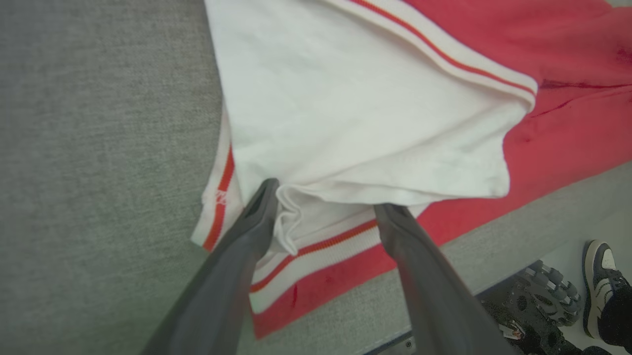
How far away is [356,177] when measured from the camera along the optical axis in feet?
0.324

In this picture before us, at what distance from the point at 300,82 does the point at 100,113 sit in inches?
2.99

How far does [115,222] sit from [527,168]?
0.210 metres

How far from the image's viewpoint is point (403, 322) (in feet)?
0.431

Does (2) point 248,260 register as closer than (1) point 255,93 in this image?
Yes

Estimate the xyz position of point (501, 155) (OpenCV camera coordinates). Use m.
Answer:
(0.096, -0.007, 0.122)

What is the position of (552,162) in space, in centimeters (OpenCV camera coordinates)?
(15.1, -0.4, 14.8)

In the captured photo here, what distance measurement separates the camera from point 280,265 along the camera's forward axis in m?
0.103

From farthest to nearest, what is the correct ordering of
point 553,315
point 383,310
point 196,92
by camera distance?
1. point 553,315
2. point 383,310
3. point 196,92

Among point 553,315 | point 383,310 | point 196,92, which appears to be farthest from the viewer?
point 553,315

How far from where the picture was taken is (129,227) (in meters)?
0.087

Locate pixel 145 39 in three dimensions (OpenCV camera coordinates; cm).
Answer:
(-6.4, -4.9, 8.8)

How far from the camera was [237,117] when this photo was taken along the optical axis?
0.097 m

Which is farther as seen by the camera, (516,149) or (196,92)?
(516,149)

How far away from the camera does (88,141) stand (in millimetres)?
83

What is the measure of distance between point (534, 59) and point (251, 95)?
0.163 meters

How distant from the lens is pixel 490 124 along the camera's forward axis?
4.65 inches

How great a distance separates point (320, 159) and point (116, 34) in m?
0.091

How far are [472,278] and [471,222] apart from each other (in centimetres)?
3.8

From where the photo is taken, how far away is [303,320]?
11.1cm

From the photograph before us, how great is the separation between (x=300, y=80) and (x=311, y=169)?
0.129 ft

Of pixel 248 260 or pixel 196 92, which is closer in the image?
pixel 248 260

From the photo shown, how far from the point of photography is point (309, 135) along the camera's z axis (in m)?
0.106
